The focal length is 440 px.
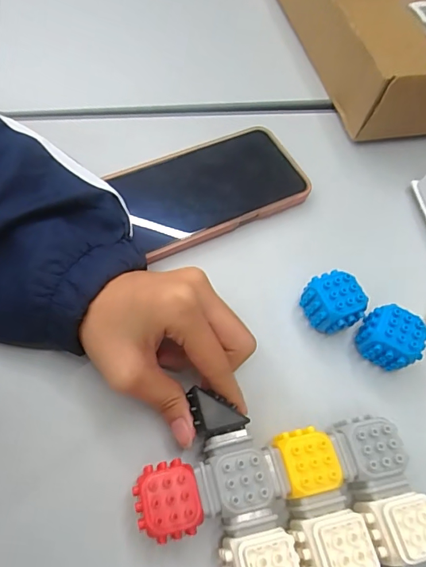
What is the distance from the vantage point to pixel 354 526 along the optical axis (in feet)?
0.76

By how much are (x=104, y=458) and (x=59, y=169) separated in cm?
19.8

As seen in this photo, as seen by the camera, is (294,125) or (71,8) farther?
(71,8)

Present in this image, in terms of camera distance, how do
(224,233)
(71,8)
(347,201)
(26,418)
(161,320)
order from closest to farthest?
(161,320), (26,418), (224,233), (347,201), (71,8)

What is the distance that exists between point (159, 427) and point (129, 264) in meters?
0.10

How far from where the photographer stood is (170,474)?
0.764ft

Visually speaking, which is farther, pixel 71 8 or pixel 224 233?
pixel 71 8

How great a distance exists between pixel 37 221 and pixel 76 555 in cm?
19.7

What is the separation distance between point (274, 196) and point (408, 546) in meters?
0.24

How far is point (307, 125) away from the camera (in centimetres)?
42.4

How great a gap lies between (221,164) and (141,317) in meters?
0.18

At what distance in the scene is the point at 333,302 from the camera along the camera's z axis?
0.30 meters

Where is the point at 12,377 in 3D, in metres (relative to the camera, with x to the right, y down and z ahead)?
(-0.131, 0.061, 0.274)

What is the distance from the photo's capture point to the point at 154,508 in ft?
0.74

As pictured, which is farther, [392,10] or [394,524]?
[392,10]

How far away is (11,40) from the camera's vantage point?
1100 mm

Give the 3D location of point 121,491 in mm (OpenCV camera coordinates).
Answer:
(-55, 122, 257)

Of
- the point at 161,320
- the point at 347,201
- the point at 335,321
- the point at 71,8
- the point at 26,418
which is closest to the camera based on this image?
the point at 161,320

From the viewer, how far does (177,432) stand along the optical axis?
25.8 cm

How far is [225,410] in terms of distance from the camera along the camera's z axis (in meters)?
0.25

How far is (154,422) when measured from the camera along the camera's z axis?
27.2 centimetres

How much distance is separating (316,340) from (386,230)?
0.13 m

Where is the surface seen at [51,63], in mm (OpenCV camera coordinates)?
(-450, -610, 1157)
